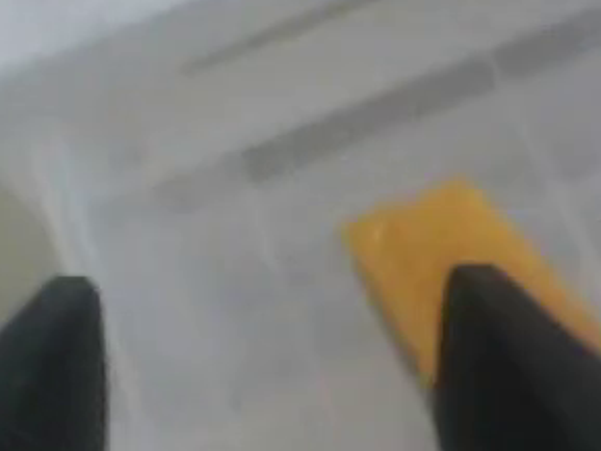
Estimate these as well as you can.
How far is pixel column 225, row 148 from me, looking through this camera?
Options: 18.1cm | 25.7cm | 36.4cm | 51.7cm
25.7cm

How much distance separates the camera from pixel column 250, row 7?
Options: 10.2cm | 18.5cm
18.5cm

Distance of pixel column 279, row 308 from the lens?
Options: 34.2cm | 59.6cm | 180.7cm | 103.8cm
34.2cm

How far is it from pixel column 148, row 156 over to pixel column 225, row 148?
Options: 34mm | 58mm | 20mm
20mm

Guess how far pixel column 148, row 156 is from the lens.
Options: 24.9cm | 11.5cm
24.9cm

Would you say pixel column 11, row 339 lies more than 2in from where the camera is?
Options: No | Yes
Yes

